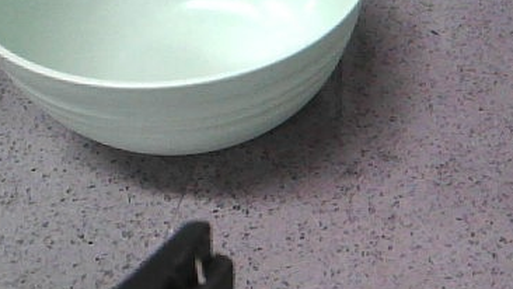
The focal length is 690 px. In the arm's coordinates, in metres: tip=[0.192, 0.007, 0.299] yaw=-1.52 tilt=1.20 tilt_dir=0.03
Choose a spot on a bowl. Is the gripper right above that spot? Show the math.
Bowl: at (167, 3)
Going straight down, the gripper lands: below the image
Error right in the image ~ -0.123 m
Error up in the image ~ 0.294 m
Image right, in the arm's axes = (cos(yaw), sin(yaw)) = (cos(-1.52), sin(-1.52)) = (0.051, -0.999)
Image up, in the arm's axes = (-sin(yaw), cos(yaw)) = (0.999, 0.051)
Move = error right * image right + error up * image up = -0.123 * (0.051, -0.999) + 0.294 * (0.999, 0.051) = (0.287, 0.138) m
Goal = tip + move = (0.192, 0.007) + (0.287, 0.138) = (0.479, 0.145) m
Distance to move = sqrt(0.287**2 + 0.138**2) = 0.318 m
Lined up (within 0.02 m)? 0.318 >= 0.02, so no
